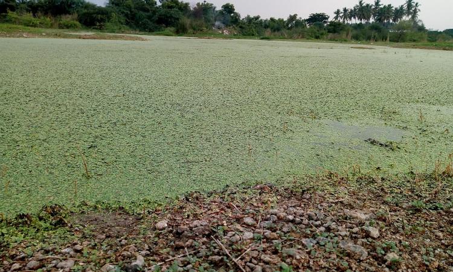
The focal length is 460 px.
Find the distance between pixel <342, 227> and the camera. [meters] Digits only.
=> 2.36
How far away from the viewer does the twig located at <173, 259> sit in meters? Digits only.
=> 2.13
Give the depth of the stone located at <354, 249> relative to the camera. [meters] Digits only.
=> 2.18
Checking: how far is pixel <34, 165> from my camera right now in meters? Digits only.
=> 3.18
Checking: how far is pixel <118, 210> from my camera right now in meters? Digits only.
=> 2.67
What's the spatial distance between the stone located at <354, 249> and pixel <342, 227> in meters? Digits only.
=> 0.19
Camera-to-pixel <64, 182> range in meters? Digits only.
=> 2.96
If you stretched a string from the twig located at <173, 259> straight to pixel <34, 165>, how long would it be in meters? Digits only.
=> 1.56
